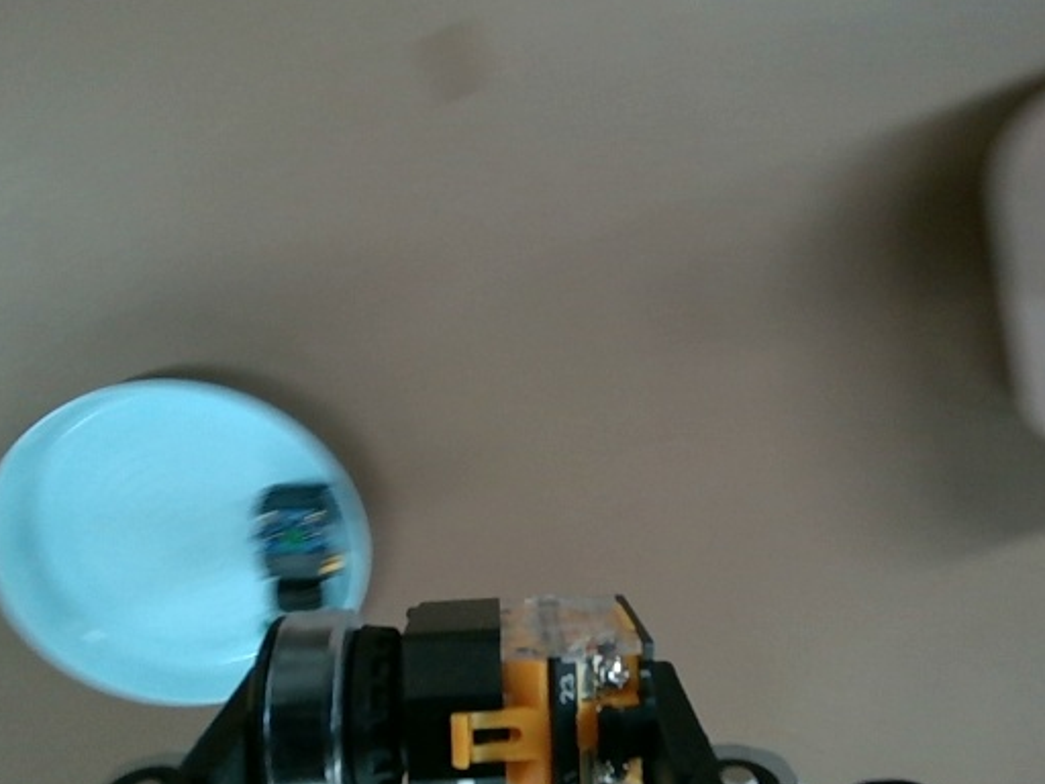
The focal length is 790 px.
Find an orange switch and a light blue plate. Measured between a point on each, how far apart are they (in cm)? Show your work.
Orange switch: at (470, 723), depth ≈ 13.0 cm
Light blue plate: at (131, 540), depth ≈ 40.8 cm
Difference across the image ≈ 19.2 cm
Depth difference = 40.8 - 13.0 = 27.8 cm
Distance = √(difference across the image² + depth difference²) = √(19.2² + 27.8²) = 33.8 cm
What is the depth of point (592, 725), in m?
0.133
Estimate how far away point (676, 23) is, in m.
0.352
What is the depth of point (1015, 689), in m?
0.501
